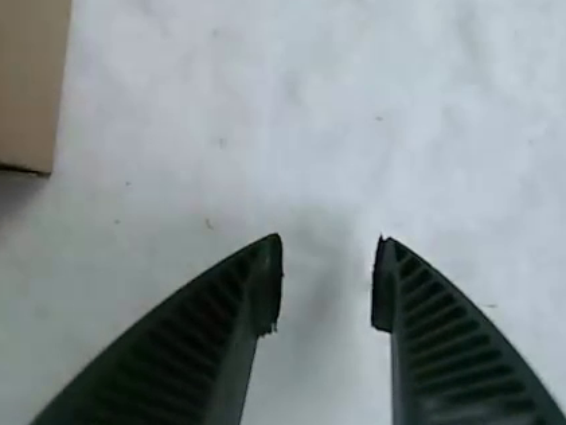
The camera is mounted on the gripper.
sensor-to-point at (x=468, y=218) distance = 19.1 centimetres
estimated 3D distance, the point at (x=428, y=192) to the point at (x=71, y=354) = 11.8 centimetres
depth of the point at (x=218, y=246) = 18.6 centimetres
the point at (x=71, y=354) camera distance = 18.3 centimetres
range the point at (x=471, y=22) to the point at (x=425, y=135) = 4.1 centimetres
